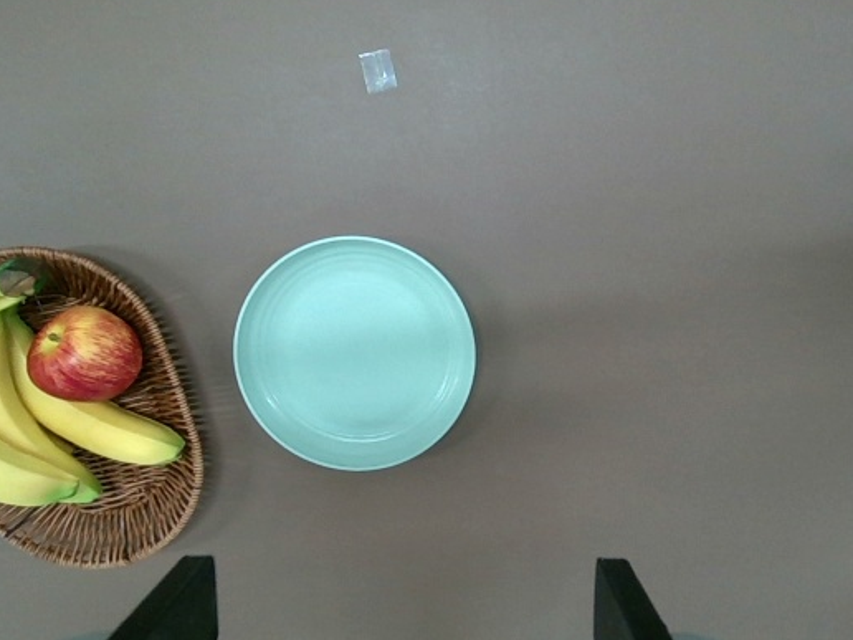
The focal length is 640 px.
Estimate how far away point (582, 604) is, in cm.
60.0
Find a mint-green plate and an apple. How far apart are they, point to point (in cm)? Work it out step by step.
Mint-green plate: pixel (352, 339), depth ≈ 54.1 cm
Apple: pixel (85, 356), depth ≈ 46.6 cm
Gap in the image plane ≈ 18.6 cm
Depth gap = 54.1 - 46.6 = 7.5 cm
Total distance = √(gap in the image plane² + depth gap²) = √(18.6² + 7.5²) = 20.1 cm
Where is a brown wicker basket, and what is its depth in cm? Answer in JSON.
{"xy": [147, 503], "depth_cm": 56.1}
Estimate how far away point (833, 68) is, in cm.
50.2
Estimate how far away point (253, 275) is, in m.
0.533
